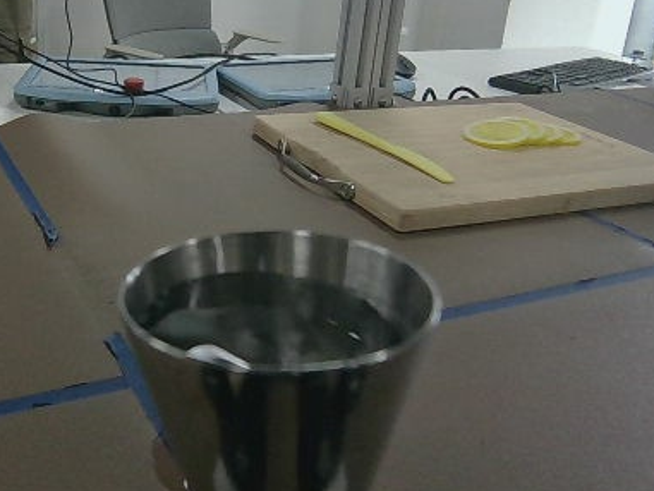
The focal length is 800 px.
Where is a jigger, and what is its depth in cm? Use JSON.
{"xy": [280, 381], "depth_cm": 16.0}
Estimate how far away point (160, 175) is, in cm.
63.9
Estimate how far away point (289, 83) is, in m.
1.275
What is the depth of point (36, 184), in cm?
60.1
